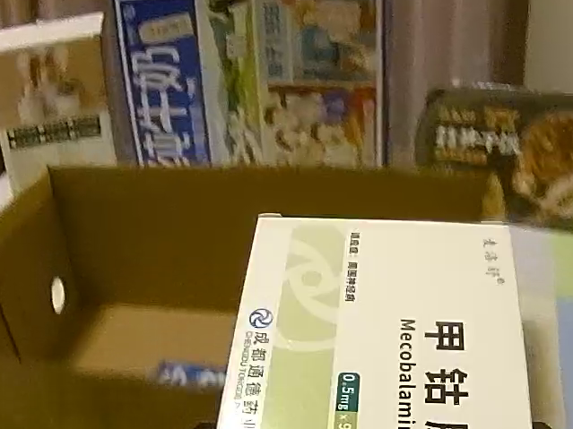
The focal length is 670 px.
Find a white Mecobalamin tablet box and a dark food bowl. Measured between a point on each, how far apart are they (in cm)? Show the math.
White Mecobalamin tablet box: pixel (383, 417), depth ≈ 12.5 cm
Dark food bowl: pixel (522, 153), depth ≈ 59.9 cm
Gap across the image ≈ 19.3 cm
Depth gap = 59.9 - 12.5 = 47.4 cm
Total distance = sqrt(gap across the image^2 + depth gap^2) = sqrt(19.3^2 + 47.4^2) = 51.2 cm
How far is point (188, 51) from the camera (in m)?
0.62
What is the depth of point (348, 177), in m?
0.43
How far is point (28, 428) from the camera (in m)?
0.30
